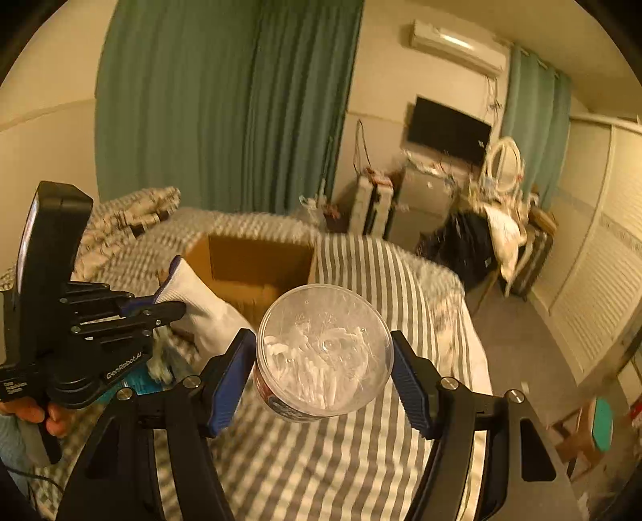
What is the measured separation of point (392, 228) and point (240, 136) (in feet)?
5.25

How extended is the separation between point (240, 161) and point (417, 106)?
1.68 meters

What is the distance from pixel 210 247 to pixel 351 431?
16.33 inches

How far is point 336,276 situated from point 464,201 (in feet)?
5.90

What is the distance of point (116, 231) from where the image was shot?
0.52m

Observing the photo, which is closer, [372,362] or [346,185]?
[372,362]

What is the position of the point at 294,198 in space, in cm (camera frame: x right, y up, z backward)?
(-25.4, 66.6, -230.6)

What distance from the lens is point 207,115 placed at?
4.568ft

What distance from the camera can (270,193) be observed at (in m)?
2.35

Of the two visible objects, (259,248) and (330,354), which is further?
(259,248)

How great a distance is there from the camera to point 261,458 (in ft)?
0.58

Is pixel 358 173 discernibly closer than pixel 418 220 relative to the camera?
No

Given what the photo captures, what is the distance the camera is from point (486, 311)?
5.296 ft

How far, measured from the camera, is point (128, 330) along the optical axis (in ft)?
0.37

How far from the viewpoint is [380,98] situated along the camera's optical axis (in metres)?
1.70

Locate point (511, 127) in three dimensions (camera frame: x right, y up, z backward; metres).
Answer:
(1.703, 1.265, -1.444)

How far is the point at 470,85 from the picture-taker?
1423 millimetres

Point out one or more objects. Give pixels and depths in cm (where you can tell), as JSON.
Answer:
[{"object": "teal packet", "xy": [141, 381]}, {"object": "sock", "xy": [205, 309], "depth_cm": 21.0}, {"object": "bed cover", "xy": [361, 461], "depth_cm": 18.4}, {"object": "stool", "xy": [598, 421]}, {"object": "box", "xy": [257, 265], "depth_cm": 48.3}]
